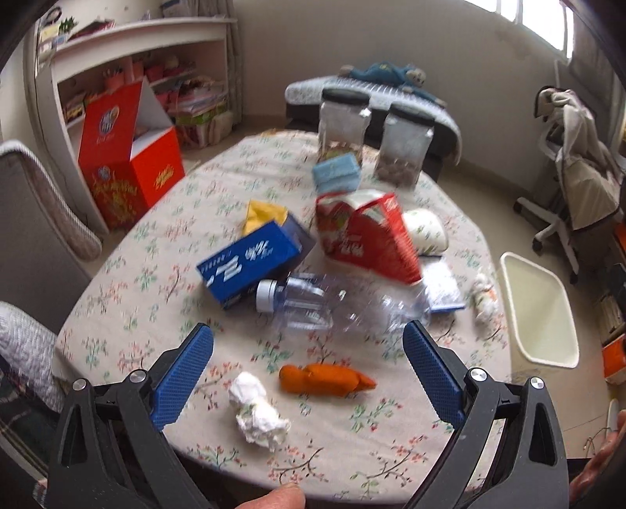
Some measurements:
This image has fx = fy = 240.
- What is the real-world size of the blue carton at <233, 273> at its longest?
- 11.0 cm
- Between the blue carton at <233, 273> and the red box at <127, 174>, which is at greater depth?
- the red box
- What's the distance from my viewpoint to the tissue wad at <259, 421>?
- 15.9 cm
